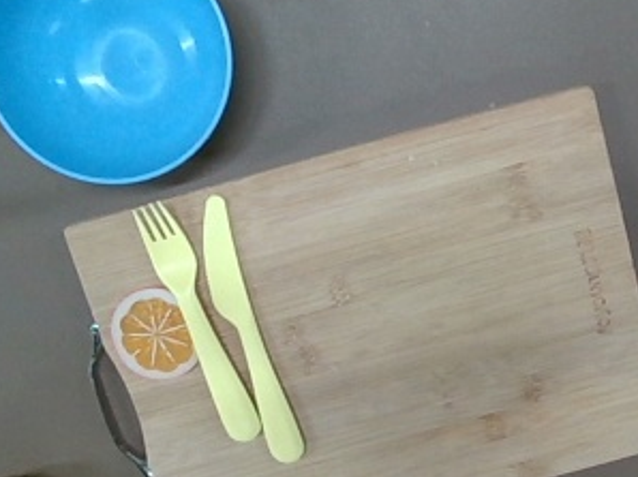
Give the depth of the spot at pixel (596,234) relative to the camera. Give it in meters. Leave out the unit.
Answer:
0.489
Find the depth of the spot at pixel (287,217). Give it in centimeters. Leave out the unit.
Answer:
50.7
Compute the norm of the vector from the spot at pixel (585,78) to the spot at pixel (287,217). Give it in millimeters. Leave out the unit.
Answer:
199
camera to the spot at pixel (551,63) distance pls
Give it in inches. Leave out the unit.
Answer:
19.2
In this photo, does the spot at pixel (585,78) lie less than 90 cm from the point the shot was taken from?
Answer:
Yes
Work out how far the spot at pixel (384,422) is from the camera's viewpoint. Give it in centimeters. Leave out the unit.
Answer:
52.3
